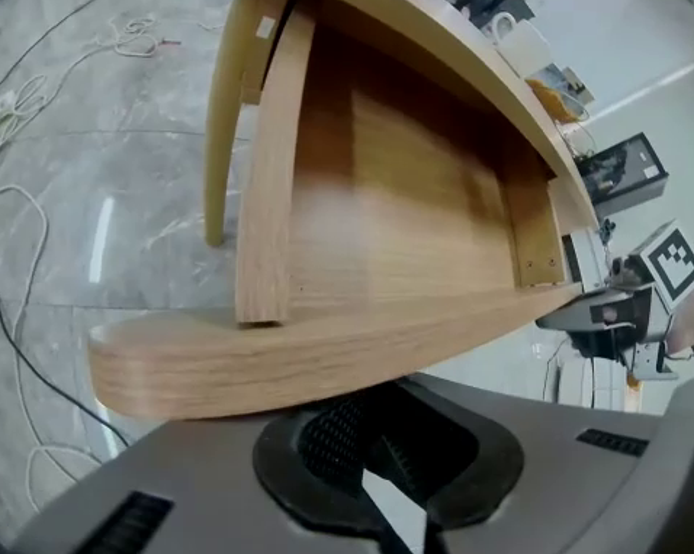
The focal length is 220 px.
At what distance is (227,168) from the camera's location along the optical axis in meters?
0.264

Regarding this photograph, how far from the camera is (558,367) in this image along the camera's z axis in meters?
1.008

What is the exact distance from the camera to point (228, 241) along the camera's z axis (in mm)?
452

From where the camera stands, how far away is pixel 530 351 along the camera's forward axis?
898mm

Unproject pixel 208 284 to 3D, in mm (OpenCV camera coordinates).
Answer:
(-285, 20, 423)

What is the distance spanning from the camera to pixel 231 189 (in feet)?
1.536

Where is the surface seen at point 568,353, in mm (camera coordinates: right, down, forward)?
(1596, 626, 1078)

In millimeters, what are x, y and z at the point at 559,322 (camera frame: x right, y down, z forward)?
(223, 56, 165)

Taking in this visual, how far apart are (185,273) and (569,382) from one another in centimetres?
184.4

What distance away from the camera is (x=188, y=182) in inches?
17.01

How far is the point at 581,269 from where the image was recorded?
1446mm

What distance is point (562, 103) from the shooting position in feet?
2.838

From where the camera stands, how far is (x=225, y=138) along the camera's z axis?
0.690 feet
